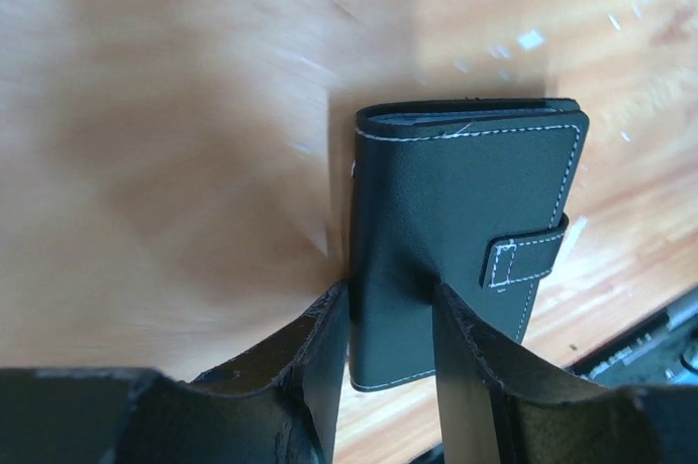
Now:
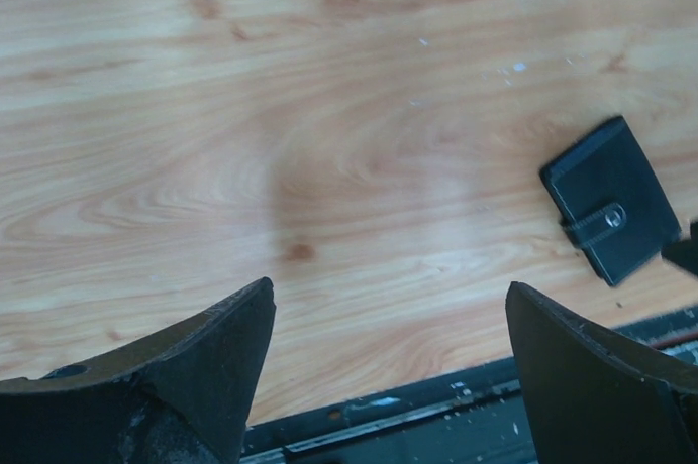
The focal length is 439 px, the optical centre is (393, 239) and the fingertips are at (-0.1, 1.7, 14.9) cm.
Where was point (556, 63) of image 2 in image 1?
[595, 23]
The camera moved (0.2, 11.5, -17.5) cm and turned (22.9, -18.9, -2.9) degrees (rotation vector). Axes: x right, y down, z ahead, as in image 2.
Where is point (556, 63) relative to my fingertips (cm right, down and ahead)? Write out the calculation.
Match in image 1: (595, 23)
Lens distortion: small
Corrected for the turn = (595, 23) rotated by (-22.9, 18.9, 2.9) degrees = (780, 205)
Parallax in x = 780 - 556 = 224 px
Pixels from centre = 780 - 393 = 387 px
Depth = (focal length * move right - pixels from centre * move ahead) / parallax = (439 * 0.2 - 387 * (-17.5)) / 224 = (87.8 - (-6772.5)) / 224 = 6860.3 / 224 = 30.6 cm
Right of the camera = (x - centre x) * depth / focal length = (556 - 393) * 30.6 / 439 = 11.4 cm
Down from the camera = (y - centre y) * depth / focal length = (63 - 239) * 30.6 / 439 = -12.3 cm
From the fingertips = (right, down, depth) - fingertips = (11.4, -12.3, 30.6) - (-0.1, 1.7, 14.9) = (11.5, -14.0, 15.7) cm
Between the fingers? no
